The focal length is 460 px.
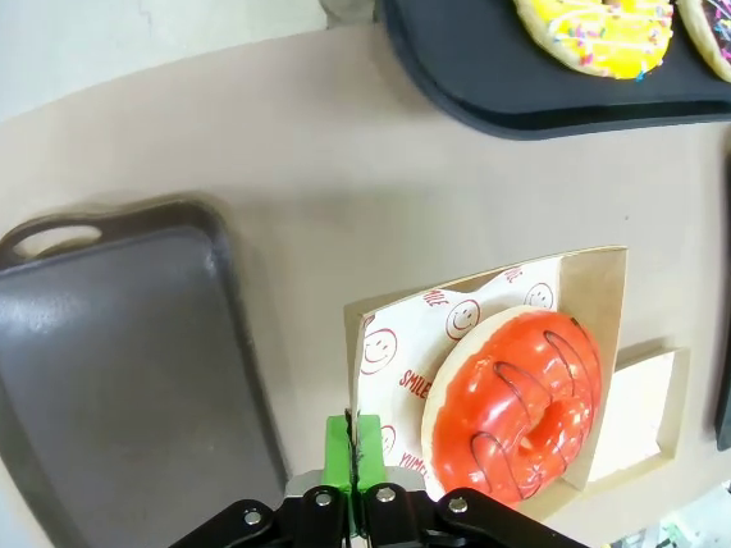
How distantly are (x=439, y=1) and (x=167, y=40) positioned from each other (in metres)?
0.200

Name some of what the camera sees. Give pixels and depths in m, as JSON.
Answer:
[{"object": "red donut", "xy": [515, 401], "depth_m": 0.155}]

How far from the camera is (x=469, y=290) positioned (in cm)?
16.5

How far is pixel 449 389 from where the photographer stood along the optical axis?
160mm

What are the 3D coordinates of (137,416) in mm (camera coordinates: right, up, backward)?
(-194, -119, -348)

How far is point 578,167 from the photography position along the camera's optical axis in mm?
361

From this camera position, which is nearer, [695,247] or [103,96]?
[103,96]

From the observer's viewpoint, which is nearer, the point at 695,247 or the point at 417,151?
the point at 417,151

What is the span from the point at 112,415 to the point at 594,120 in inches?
18.30

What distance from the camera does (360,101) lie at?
1.076 ft

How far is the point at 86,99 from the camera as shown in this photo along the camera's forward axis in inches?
11.64

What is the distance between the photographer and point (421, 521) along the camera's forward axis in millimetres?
94

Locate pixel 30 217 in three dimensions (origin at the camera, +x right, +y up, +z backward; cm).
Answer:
(-27.1, 4.9, -30.6)

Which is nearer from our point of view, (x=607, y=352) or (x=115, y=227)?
(x=607, y=352)

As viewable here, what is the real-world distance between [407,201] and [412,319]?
204 mm

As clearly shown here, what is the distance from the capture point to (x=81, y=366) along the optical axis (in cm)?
33.4

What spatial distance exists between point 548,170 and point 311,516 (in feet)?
1.125

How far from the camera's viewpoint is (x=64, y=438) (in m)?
0.343
